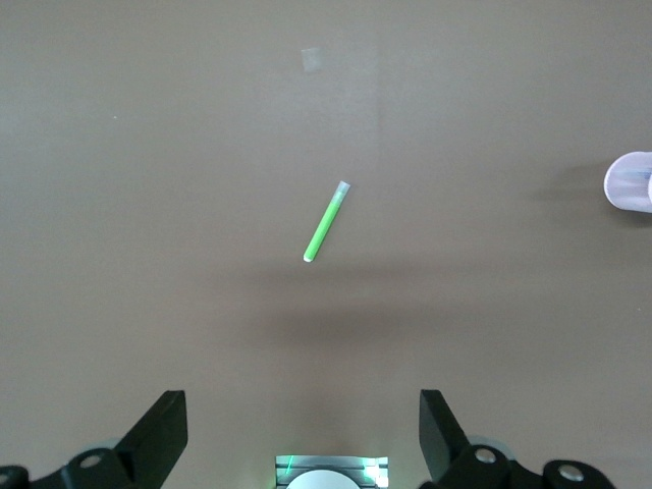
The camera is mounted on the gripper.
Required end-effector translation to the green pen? right 1cm, then up 7cm, then forward 44cm
